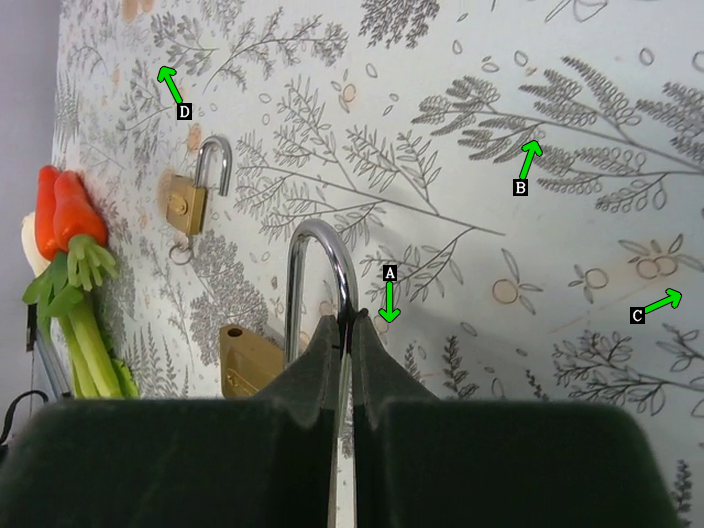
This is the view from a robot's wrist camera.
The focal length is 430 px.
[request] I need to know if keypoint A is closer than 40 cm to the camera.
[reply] yes
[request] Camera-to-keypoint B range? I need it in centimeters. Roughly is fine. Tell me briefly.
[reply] Roughly 13 cm.
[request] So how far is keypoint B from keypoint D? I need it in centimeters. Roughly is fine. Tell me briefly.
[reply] Approximately 29 cm.
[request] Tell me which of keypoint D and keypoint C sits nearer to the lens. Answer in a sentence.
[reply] Keypoint C is in front.
